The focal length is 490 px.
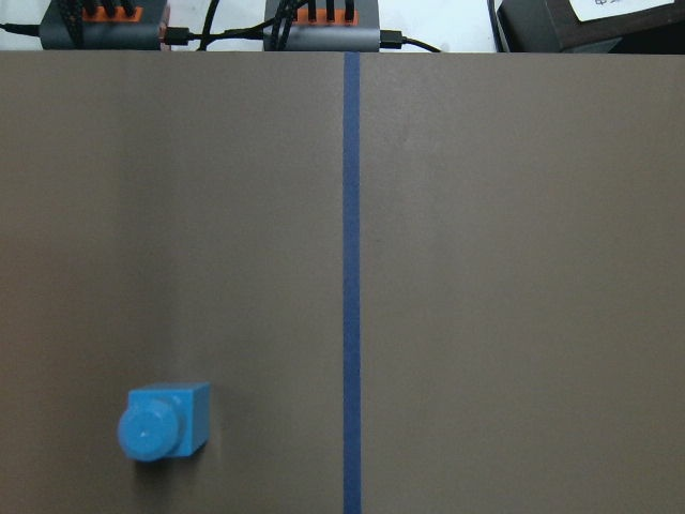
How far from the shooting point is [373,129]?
1.020ft

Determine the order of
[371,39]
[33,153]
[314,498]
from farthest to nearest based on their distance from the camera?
1. [371,39]
2. [33,153]
3. [314,498]

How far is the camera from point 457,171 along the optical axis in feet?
1.01

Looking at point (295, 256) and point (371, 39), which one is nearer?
point (295, 256)

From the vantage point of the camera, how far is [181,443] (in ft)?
0.78

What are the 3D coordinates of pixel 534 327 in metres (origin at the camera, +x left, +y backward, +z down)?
(-0.114, -0.295, 0.043)

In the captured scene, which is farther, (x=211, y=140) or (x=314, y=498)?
(x=211, y=140)

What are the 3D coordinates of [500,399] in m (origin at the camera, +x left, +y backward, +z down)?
(-0.091, -0.288, 0.084)

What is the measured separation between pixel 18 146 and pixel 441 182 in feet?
0.85

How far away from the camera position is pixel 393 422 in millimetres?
283

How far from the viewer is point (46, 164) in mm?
297

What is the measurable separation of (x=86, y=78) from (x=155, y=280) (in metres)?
0.14

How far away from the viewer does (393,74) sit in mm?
318

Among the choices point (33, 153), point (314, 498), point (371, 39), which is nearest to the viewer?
point (314, 498)

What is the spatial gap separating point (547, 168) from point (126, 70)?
0.890 feet

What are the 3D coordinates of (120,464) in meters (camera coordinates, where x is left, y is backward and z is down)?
(0.123, -0.272, 0.115)

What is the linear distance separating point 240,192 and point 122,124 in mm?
84

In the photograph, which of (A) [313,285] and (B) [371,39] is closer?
(A) [313,285]

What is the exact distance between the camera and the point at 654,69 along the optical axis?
12.87 inches

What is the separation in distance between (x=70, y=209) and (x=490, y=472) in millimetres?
289

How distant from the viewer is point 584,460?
0.28 m

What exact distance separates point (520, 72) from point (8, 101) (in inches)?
12.71

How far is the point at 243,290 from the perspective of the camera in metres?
0.29
